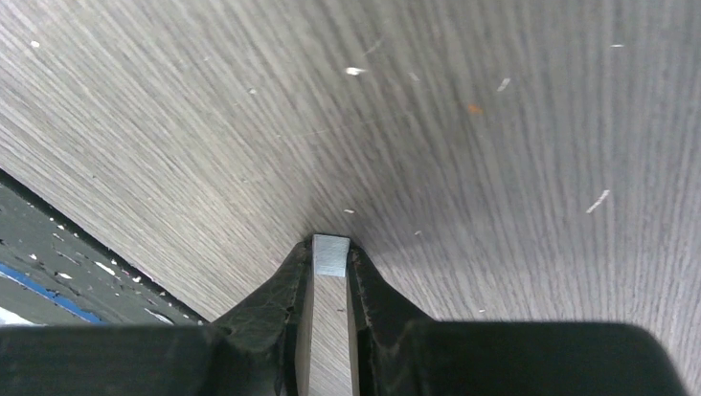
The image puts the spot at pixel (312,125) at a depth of 108mm.
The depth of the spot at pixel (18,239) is 170mm.
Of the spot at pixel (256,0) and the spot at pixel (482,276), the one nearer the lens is the spot at pixel (256,0).
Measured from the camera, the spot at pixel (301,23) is 87mm away.
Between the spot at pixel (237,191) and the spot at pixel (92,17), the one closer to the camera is the spot at pixel (92,17).
